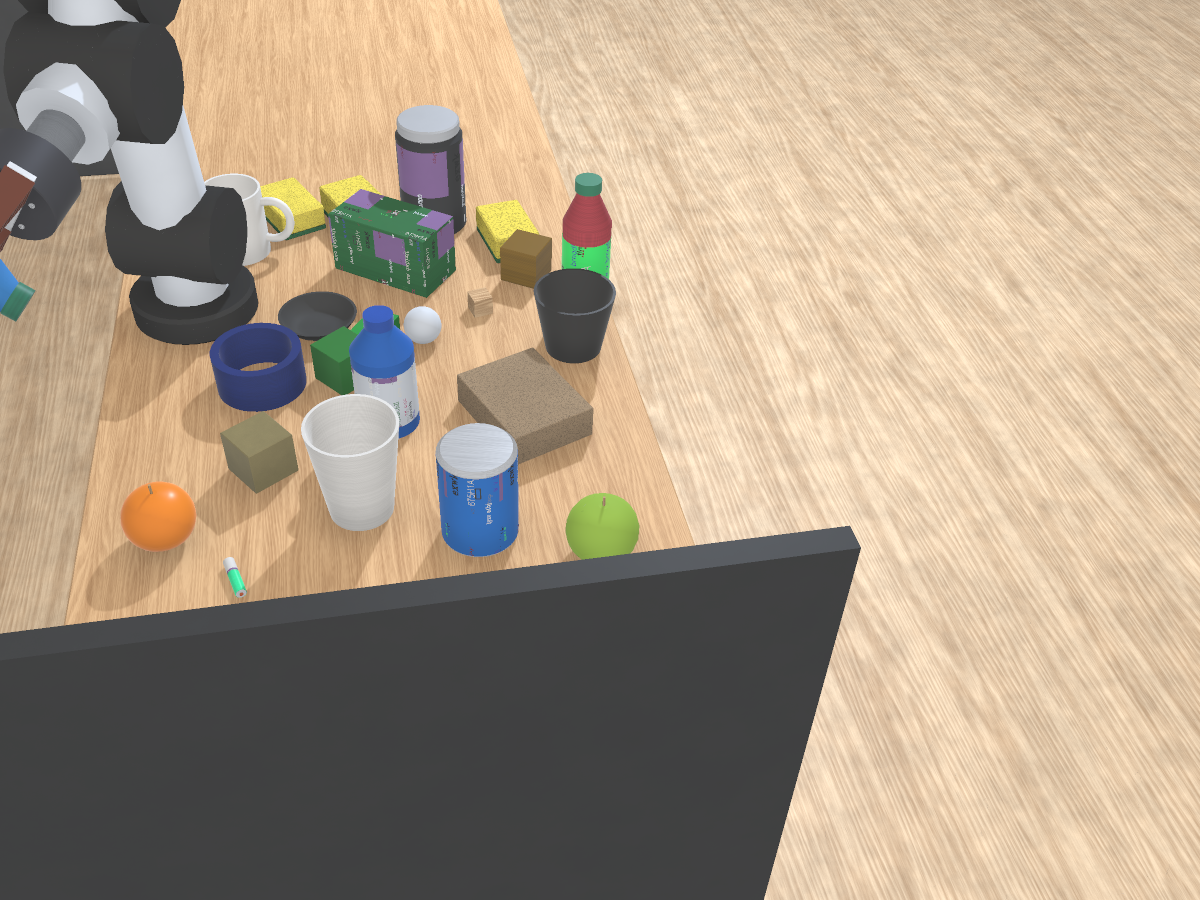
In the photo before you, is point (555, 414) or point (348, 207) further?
point (348, 207)

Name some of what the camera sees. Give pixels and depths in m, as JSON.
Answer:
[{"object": "cube", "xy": [480, 302], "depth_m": 1.369}, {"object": "box", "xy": [526, 403], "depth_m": 1.208}]

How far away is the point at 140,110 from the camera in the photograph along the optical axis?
1034mm

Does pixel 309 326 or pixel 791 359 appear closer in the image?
pixel 309 326

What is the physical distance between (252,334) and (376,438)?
9.98 inches

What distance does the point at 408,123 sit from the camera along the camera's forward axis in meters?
1.418

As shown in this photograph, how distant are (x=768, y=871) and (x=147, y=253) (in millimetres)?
896

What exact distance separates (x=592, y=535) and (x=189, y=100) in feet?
3.687

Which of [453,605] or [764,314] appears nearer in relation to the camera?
[453,605]

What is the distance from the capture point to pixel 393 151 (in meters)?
1.673

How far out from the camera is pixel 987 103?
11.131 ft

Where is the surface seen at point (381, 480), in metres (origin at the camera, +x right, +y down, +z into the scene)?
(-0.203, 0.028, 1.077)

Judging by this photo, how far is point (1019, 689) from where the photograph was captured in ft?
6.006

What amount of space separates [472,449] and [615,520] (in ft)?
0.475

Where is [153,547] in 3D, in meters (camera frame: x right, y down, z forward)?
(-0.408, 0.089, 1.060)

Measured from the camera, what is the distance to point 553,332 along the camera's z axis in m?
1.292

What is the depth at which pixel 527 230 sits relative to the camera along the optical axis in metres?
1.464

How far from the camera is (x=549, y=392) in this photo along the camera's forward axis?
1223 millimetres
